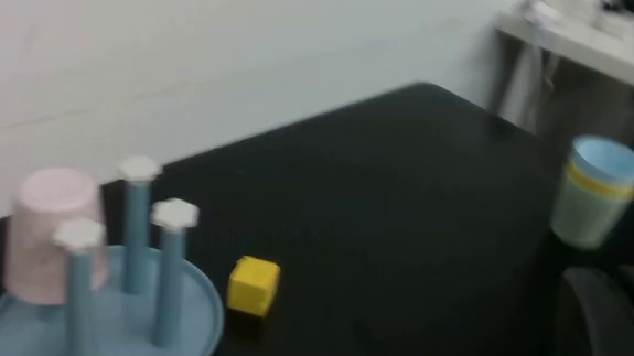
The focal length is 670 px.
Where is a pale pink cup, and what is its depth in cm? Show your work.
Position in the image: (52, 196)
Edge pixels: (23, 300), (75, 170)
Apparent span = √((75 - 23)² + (300 - 170)²) = 140 px
Real span ≈ 10.7 cm
Depth = focal length · real span / apparent span = 670 · 10.7 / 140 = 51.2 cm
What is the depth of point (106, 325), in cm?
58.2
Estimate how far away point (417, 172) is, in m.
0.909
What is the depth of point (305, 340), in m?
0.603
